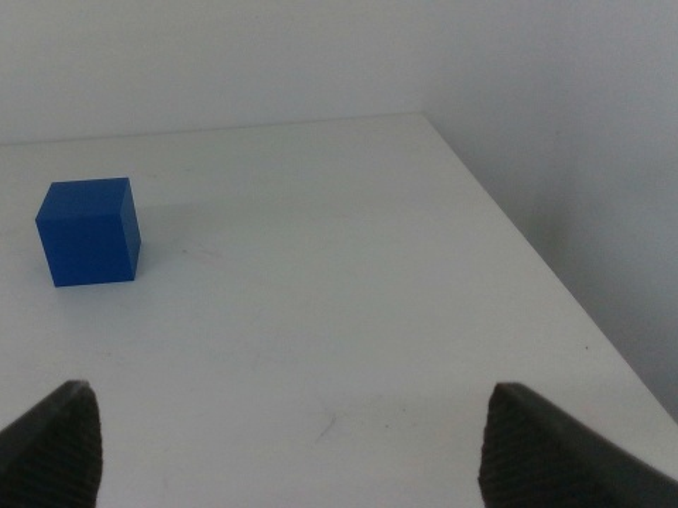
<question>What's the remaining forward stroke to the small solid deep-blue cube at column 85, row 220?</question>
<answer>About 26.8 centimetres</answer>
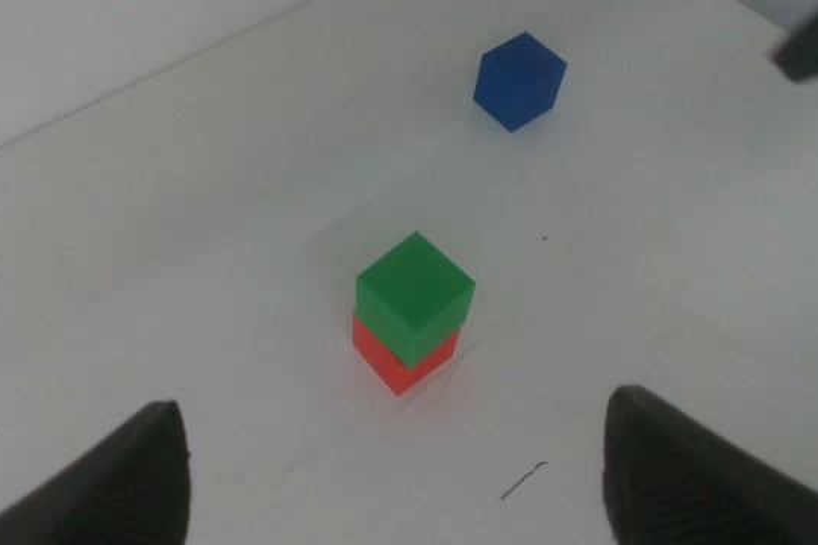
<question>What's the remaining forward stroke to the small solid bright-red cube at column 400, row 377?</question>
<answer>About 28.6 centimetres</answer>
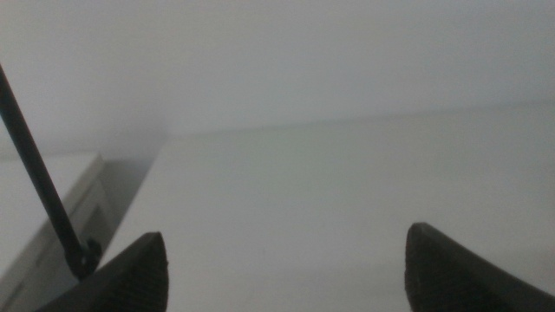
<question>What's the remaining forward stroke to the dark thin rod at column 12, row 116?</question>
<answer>About 29.0 centimetres</answer>
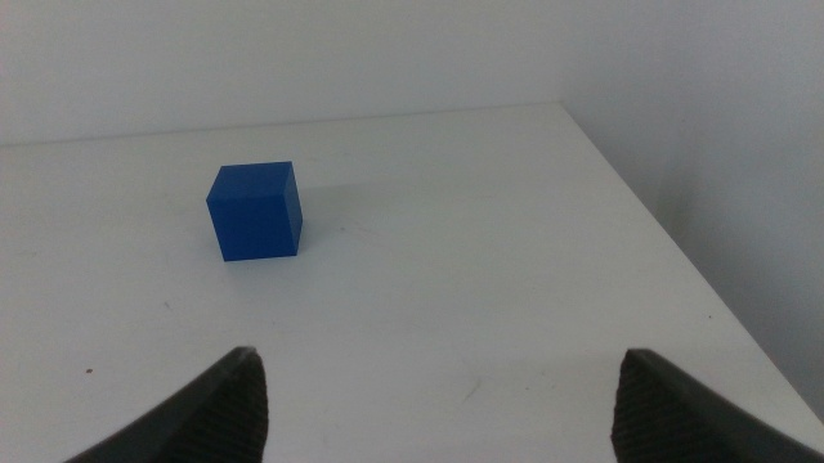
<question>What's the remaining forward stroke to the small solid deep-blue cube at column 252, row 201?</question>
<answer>About 26.8 centimetres</answer>
